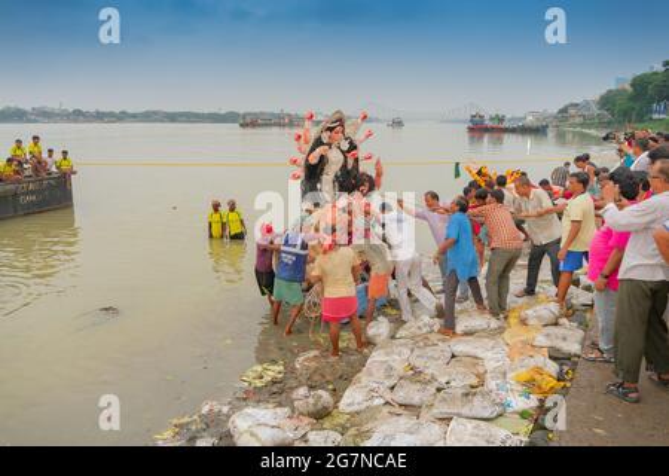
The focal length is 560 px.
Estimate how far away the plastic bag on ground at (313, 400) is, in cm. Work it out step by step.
Opposite edges: (292, 402), (334, 402)
Real size ≈ 37.9 cm
Apparent size = 334 − 292 = 42 px
Depth = focal length × real size / apparent size = 560 × 37.9 / 42 = 505.3 cm
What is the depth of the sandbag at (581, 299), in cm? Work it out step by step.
Opposite edges: (567, 297), (593, 297)
Real size ≈ 32.4 cm
Apparent size = 593 − 567 = 26 px
Depth = focal length × real size / apparent size = 560 × 32.4 / 26 = 697.8 cm
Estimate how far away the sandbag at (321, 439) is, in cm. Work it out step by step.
Opposite edges: (303, 438), (342, 438)
Real size ≈ 30.7 cm
Apparent size = 342 − 303 = 39 px
Depth = focal length × real size / apparent size = 560 × 30.7 / 39 = 440.8 cm
